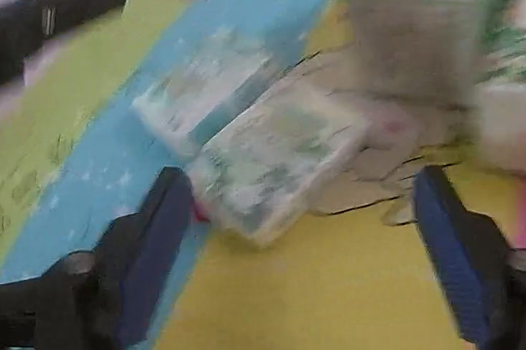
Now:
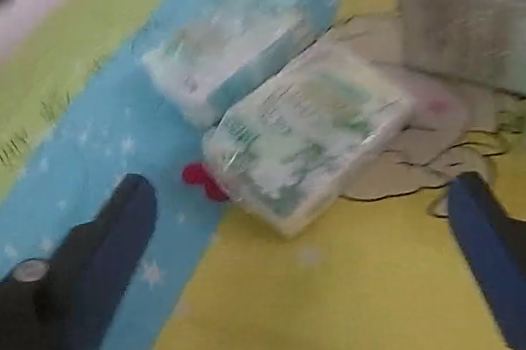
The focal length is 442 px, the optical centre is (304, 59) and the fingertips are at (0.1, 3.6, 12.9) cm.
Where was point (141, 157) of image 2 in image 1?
[137, 189]
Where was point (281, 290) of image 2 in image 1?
[256, 295]
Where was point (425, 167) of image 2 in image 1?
[381, 181]
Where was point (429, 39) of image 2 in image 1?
[381, 66]
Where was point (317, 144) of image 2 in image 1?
[281, 167]
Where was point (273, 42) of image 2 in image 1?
[245, 81]
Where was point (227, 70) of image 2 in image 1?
[205, 109]
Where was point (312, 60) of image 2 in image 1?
[276, 95]
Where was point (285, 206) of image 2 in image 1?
[254, 222]
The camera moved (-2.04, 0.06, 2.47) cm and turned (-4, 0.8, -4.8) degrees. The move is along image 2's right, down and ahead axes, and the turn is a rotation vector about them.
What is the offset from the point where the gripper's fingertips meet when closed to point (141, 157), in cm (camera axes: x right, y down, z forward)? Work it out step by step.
In image 1: (137, 189)
Lens distortion: too large to triangulate
Depth ≈ 19.9 cm
Right of the camera ≈ -7.9 cm
Down from the camera ≈ 4.7 cm
Offset = (right, down, depth) − fingertips = (-7.9, 4.7, 19.9) − (0.1, 3.6, 12.9) = (-8.0, 1.1, 7.0) cm
Between the fingers? no
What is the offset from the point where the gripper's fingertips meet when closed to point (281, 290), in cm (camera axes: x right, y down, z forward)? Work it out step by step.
In image 1: (256, 295)
Lens distortion: too large to triangulate
Depth ≈ 14.4 cm
Right of the camera ≈ -0.9 cm
Down from the camera ≈ 8.3 cm
Offset = (right, down, depth) − fingertips = (-0.9, 8.3, 14.4) − (0.1, 3.6, 12.9) = (-1.0, 4.7, 1.5) cm
Between the fingers? no
